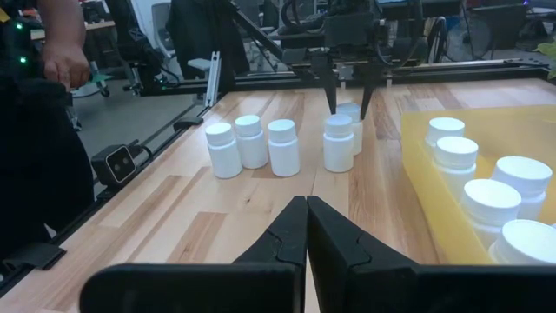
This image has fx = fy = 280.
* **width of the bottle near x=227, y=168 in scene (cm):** 3.8
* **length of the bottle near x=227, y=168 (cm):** 7.6
